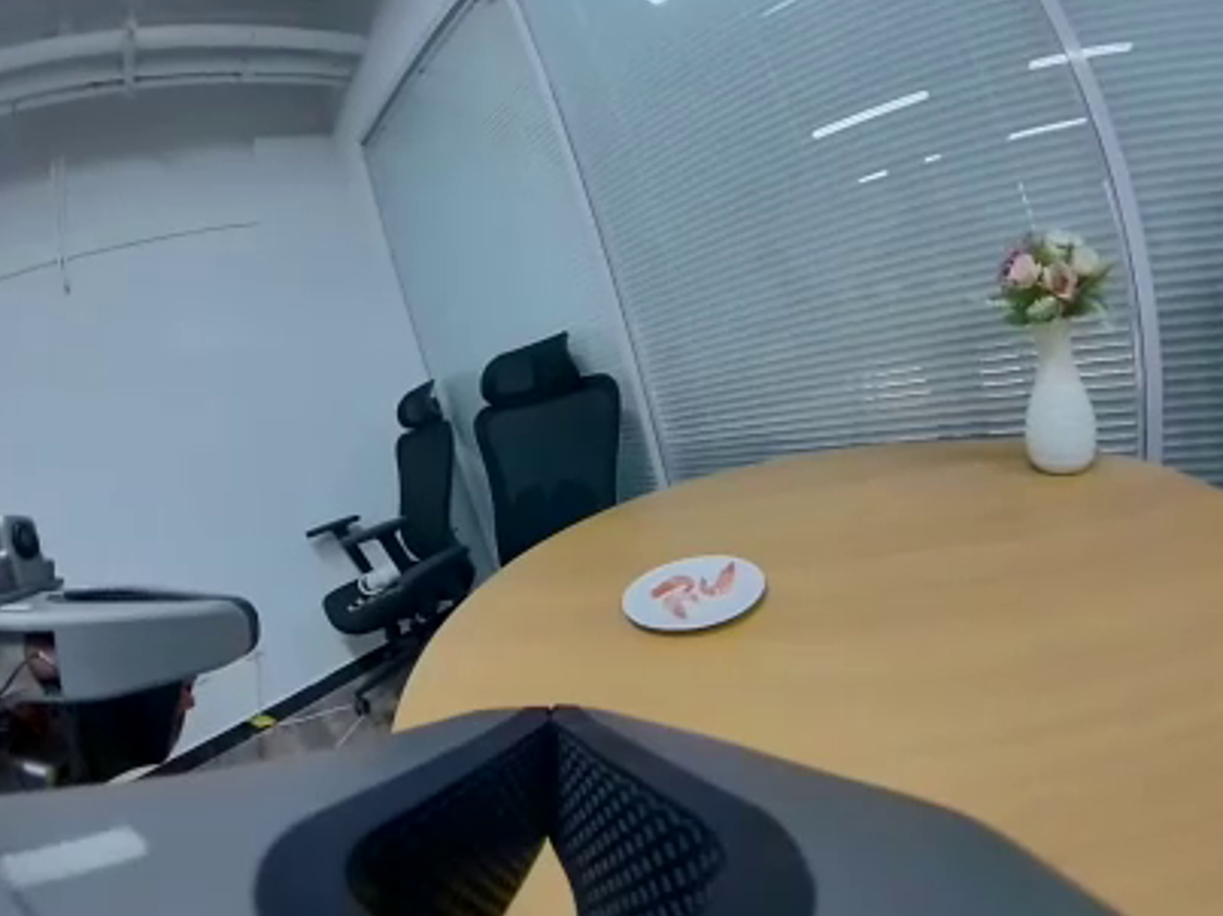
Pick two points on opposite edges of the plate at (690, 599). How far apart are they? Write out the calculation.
True size ≈ 15.2 cm
Opposite edges: (622, 606), (766, 582)
Size in the image = √((766 - 622)² + (606 - 582)²) = 146 px
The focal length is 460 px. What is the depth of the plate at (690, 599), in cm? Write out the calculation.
Depth = focal length · true size / size in the image = 460 · 15.2 / 146 = 47.9 cm
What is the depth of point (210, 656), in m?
0.142
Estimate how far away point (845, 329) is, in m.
0.775
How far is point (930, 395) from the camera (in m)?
0.696
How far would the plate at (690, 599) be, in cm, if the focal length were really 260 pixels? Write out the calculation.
Depth = focal length · true size / size in the image = 260 · 15.2 / 146 = 27.1 cm
